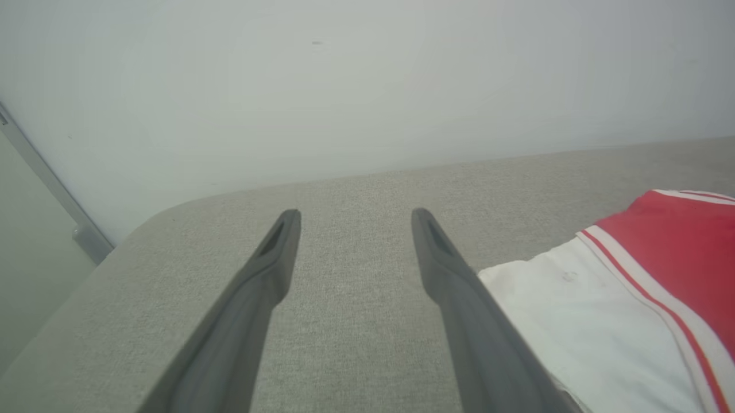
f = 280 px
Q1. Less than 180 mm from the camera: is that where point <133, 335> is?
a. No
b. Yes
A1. a

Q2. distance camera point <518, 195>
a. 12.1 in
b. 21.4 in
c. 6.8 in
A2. a

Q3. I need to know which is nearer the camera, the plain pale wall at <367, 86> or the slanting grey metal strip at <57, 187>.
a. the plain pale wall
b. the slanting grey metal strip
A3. a

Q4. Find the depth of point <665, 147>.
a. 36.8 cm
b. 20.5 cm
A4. a

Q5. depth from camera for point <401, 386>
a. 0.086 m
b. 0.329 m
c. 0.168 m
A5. c

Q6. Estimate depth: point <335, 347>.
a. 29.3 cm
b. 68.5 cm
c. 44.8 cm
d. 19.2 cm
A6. d

